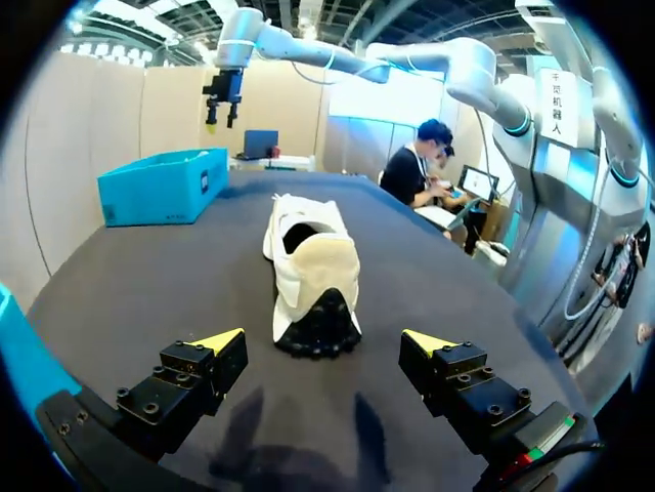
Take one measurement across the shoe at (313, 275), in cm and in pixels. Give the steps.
Actual span ≈ 7.2 cm
Edge pixels: (276, 276), (358, 275)
Apparent span = √((358 − 276)² + (276 − 275)²) = 82 px
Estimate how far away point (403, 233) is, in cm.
50.8
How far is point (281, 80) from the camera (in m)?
1.789
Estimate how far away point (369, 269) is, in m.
0.353
